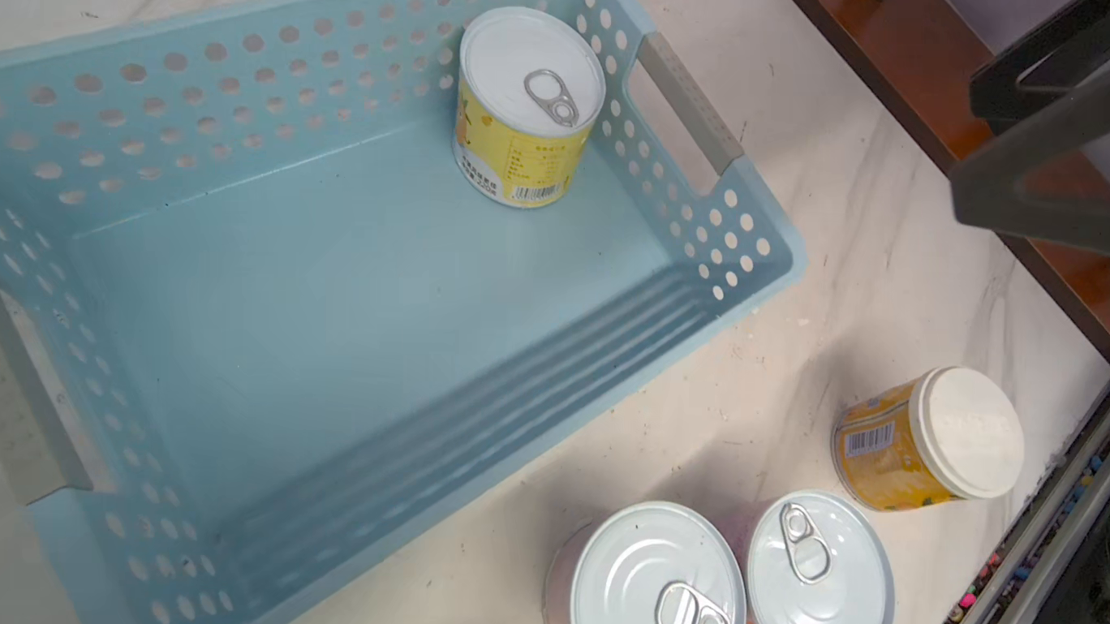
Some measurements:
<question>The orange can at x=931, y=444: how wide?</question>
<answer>6.2 cm</answer>
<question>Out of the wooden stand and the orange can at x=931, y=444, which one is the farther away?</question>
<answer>the wooden stand</answer>
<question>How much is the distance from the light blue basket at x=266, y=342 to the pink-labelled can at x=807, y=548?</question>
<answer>26.9 cm</answer>
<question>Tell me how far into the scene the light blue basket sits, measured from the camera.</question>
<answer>26.1 cm</answer>
